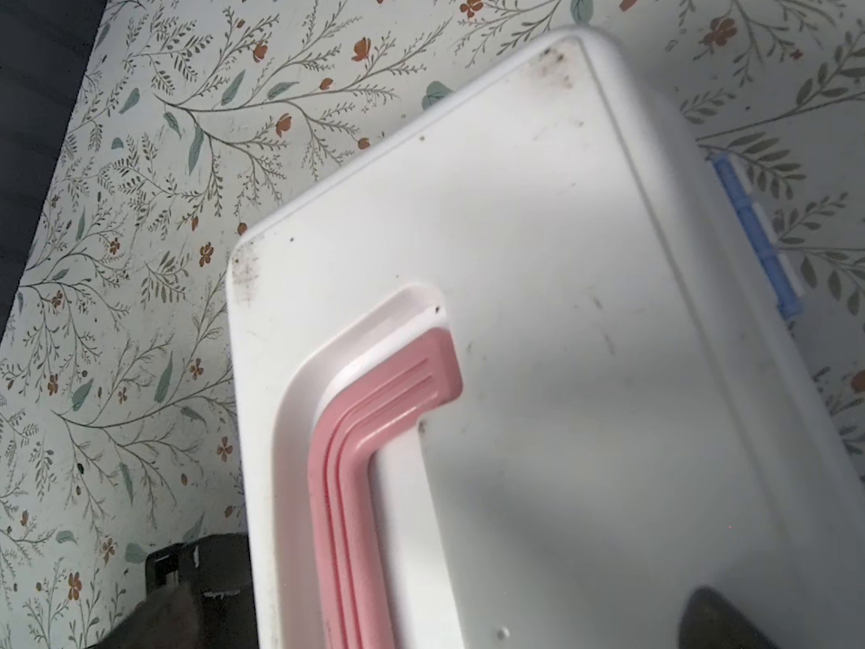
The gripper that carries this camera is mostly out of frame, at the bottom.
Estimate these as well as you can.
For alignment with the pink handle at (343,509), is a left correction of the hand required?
yes
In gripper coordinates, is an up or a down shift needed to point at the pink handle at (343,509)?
down
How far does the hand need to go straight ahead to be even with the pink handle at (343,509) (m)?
roughly 0.045 m
